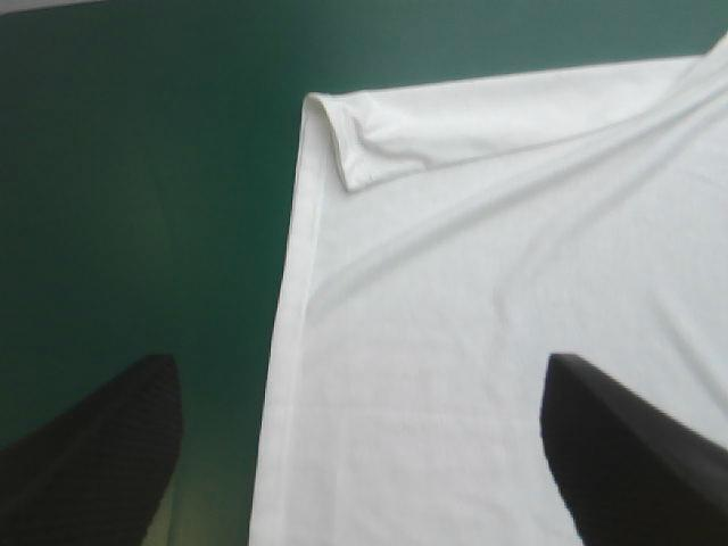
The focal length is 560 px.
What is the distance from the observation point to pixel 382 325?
0.399m

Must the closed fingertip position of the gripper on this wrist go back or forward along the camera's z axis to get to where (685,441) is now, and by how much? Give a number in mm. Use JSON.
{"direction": "back", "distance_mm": 38}

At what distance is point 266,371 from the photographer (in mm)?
398

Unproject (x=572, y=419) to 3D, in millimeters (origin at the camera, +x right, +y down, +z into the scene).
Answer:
(39, 32, 104)

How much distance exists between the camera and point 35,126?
478 mm

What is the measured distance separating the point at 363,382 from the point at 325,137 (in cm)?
20.1

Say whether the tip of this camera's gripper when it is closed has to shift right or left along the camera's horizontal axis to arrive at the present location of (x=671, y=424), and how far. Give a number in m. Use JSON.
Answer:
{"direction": "right", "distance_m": 0.047}

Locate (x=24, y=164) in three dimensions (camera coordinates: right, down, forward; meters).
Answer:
(-0.274, -0.066, 0.465)

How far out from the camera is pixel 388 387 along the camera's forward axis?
389 mm

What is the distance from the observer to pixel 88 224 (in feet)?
1.457

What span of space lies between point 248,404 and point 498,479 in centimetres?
17.3

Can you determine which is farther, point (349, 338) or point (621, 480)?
point (349, 338)

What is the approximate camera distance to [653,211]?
1.391 feet

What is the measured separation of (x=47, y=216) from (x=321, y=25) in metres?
0.280

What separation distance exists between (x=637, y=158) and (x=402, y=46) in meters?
0.214

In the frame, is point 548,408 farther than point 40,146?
No

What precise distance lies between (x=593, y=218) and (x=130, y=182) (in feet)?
1.188

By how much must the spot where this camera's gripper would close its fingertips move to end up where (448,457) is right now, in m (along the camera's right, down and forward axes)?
(0.057, 0.109, 0.252)

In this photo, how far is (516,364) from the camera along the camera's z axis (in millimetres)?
390

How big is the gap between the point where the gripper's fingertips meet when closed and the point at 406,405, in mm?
277

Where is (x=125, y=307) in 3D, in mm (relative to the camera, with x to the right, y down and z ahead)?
(-172, 46, 417)

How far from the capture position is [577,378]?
10.3 cm

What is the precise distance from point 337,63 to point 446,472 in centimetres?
33.9

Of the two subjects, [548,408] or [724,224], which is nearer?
[548,408]

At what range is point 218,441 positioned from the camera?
0.382 metres
